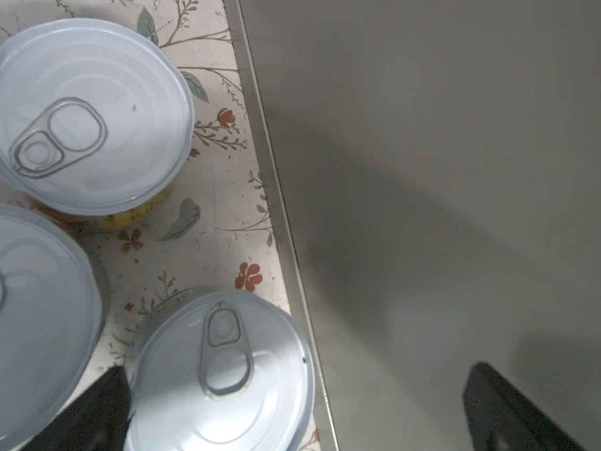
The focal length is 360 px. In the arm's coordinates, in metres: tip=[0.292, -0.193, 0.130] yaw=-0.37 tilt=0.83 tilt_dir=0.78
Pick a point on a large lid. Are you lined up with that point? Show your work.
Large lid: at (225, 376)
Where the gripper would land if lowered vertically: (237, 354)
Error right in the image ≈ -0.005 m
Error up in the image ≈ -0.007 m
Image right, in the arm's axes = (cos(yaw), sin(yaw)) = (cos(-0.37), sin(-0.37)) = (0.932, -0.362)
Image up, in the arm's axes = (-sin(yaw), cos(yaw)) = (0.362, 0.932)
Move = error right × image right + error up × image up = -0.005 × (0.932, -0.362) + (-0.007) × (0.362, 0.932) = (-0.007, -0.005) m
New position = tip + move = (0.292, -0.193) + (-0.007, -0.005) = (0.285, -0.198) m
Length of the move = √((-0.007)² + (-0.005)²) = 0.009 m
Lined up (within 0.02 m)? 0.009 < 0.02, so yes
